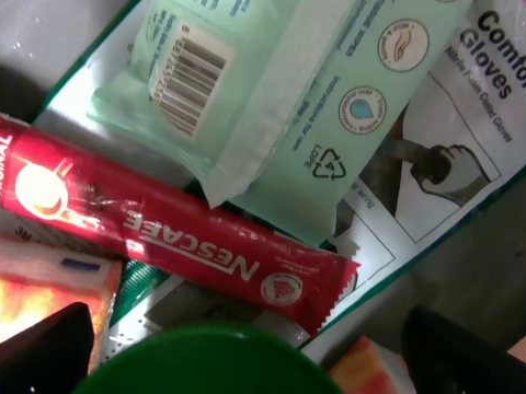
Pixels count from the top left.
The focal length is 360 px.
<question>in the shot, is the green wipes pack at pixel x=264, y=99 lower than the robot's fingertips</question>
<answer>No.</answer>
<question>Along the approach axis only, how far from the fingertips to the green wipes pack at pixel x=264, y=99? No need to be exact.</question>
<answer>3 cm.</answer>
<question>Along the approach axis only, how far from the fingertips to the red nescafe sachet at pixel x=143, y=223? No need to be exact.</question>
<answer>3 cm.</answer>
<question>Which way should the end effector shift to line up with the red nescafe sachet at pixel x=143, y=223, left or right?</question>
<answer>Left.</answer>
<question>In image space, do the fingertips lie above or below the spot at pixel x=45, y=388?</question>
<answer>Above.</answer>
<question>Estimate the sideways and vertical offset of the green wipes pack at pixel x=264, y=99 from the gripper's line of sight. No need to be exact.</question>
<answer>Right: 1 cm, up: 5 cm.</answer>
